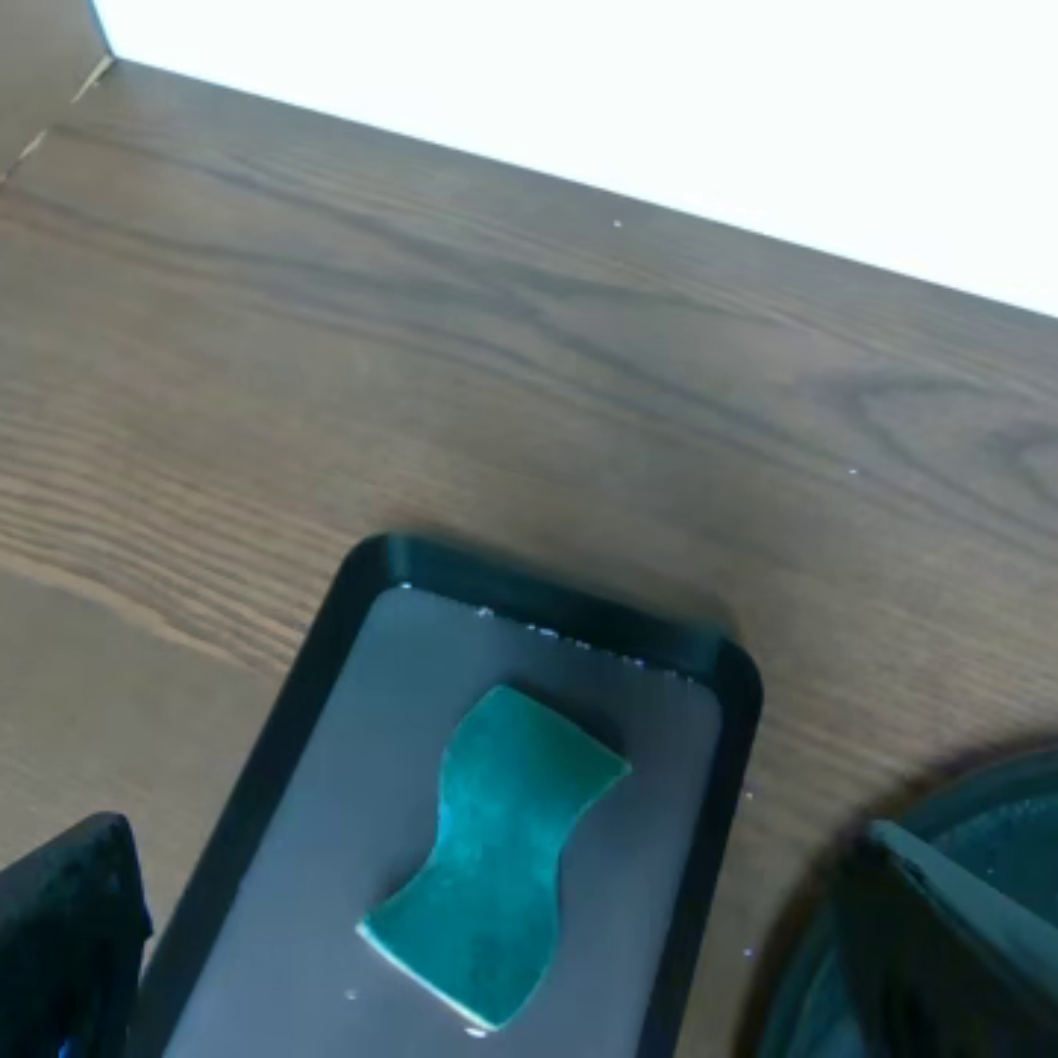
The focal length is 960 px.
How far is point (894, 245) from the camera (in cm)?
53.3
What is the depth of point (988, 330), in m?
0.529
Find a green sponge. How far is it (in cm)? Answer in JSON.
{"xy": [465, 927], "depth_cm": 36.2}
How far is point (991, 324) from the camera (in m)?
0.531
